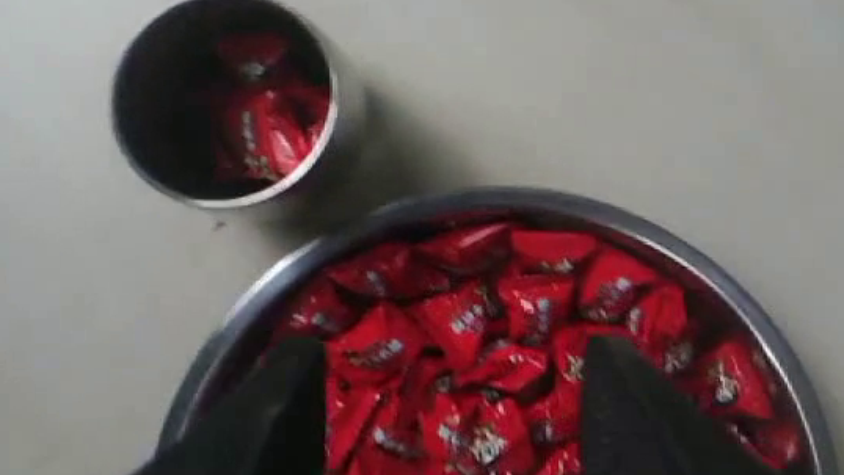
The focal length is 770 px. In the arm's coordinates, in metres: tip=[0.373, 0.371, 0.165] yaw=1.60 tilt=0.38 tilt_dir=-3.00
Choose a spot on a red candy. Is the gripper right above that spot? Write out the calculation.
Red candy: at (557, 253)
Spot straight below the gripper: (466, 282)
Gap right in the picture ≈ 0.031 m
Gap up in the picture ≈ 0.013 m
Picture right, in the arm's axes = (cos(yaw), sin(yaw)) = (cos(1.60), sin(1.60)) = (-0.029, 1.000)
Picture up, in the arm's axes = (-sin(yaw), cos(yaw)) = (-1.000, -0.029)
Move = gap right * picture right + gap up * picture up = 0.031 * (-0.029, 1.000) + 0.013 * (-1.000, -0.029) = (-0.014, 0.031) m
Target = tip + move = (0.373, 0.371) + (-0.014, 0.031) = (0.359, 0.402) m
Length of the move = sqrt((-0.014)^2 + 0.031^2) = 0.034 m
Lined up (within 0.02 m)? 0.034 >= 0.02, so no
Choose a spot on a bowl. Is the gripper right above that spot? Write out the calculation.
Bowl: at (232, 350)
Spot straight below the gripper: (466, 282)
Gap right in the picture ≈ -0.079 m
Gap up in the picture ≈ -0.023 m
Picture right, in the arm's axes = (cos(yaw), sin(yaw)) = (cos(1.60), sin(1.60)) = (-0.029, 1.000)
Picture up, in the arm's axes = (-sin(yaw), cos(yaw)) = (-1.000, -0.029)
Move = gap right * picture right + gap up * picture up = -0.079 * (-0.029, 1.000) + (-0.023) * (-1.000, -0.029) = (0.025, -0.078) m
Target = tip + move = (0.373, 0.371) + (0.025, -0.078) = (0.398, 0.293) m
Length of the move = sqrt(0.025^2 + (-0.078)^2) = 0.082 m
Lined up (within 0.02 m)? 0.082 >= 0.02, so no
